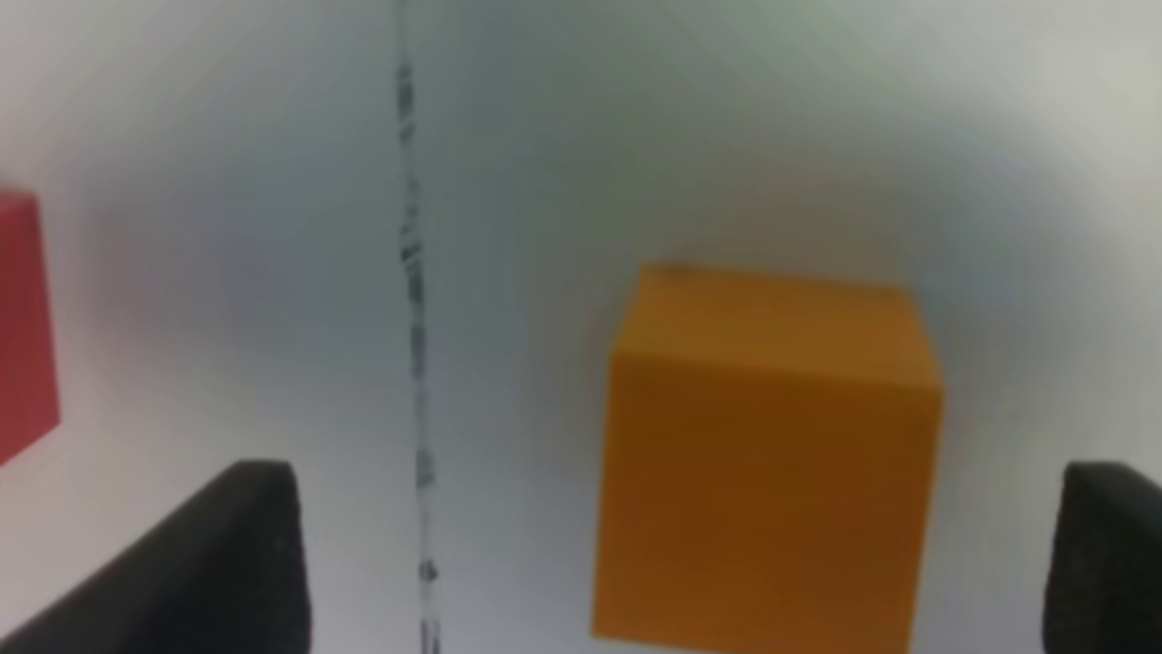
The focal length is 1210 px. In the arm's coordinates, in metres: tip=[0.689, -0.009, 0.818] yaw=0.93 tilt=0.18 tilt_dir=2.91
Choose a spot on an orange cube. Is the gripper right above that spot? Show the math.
Orange cube: at (771, 471)
Spot straight below the gripper: (691, 421)
Gap right in the image ≈ 0.010 m
Gap up in the image ≈ -0.006 m
Image right, in the arm's axes = (cos(yaw), sin(yaw)) = (cos(0.93), sin(0.93)) = (0.598, 0.802)
Image up, in the arm's axes = (-sin(yaw), cos(yaw)) = (-0.802, 0.598)
Move = gap right × image right + gap up × image up = 0.010 × (0.598, 0.802) + (-0.006) × (-0.802, 0.598) = (0.011, 0.004) m
Target = tip + move = (0.689, -0.009) + (0.011, 0.004) = (0.700, -0.005) m
Length of the move = √(0.011² + 0.004²) = 0.012 m
Lined up (within 0.02 m)? 0.012 < 0.02, so yes
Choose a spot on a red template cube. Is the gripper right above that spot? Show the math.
Red template cube: at (19, 323)
Spot straight below the gripper: (691, 421)
Gap right in the image ≈ -0.104 m
Gap up in the image ≈ -0.001 m
Image right, in the arm's axes = (cos(yaw), sin(yaw)) = (cos(0.93), sin(0.93)) = (0.598, 0.802)
Image up, in the arm's axes = (-sin(yaw), cos(yaw)) = (-0.802, 0.598)
Move = gap right × image right + gap up × image up = -0.104 × (0.598, 0.802) + (-0.001) × (-0.802, 0.598) = (-0.061, -0.084) m
Target = tip + move = (0.689, -0.009) + (-0.061, -0.084) = (0.628, -0.093) m
Length of the move = √((-0.061)² + (-0.084)²) = 0.104 m
Lined up (within 0.02 m)? 0.104 ≥ 0.02, so no
